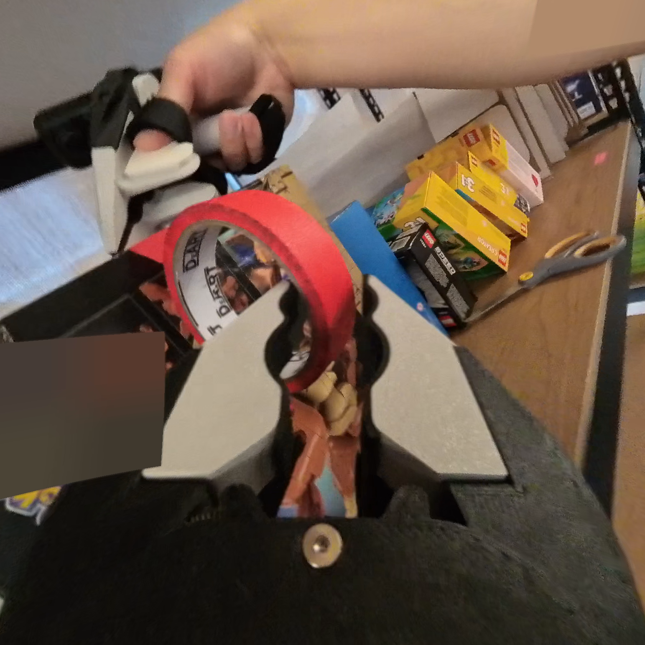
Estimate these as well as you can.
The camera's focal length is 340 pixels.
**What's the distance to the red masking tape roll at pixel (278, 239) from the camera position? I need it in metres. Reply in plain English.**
The range from the camera to the red masking tape roll at pixel (278, 239) is 0.121 metres.

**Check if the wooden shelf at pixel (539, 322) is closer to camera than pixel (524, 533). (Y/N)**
N

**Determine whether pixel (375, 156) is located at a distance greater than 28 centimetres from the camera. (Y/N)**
Y

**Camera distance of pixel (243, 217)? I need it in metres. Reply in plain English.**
From where the picture was taken, pixel (243, 217) is about 0.125 metres away.

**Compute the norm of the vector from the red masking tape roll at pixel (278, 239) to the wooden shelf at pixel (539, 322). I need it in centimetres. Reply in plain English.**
A straight line from the red masking tape roll at pixel (278, 239) to the wooden shelf at pixel (539, 322) would be 35.7 centimetres long.

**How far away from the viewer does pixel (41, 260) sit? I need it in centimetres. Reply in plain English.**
Pixel (41, 260) lies at roughly 56.7 centimetres from the camera.

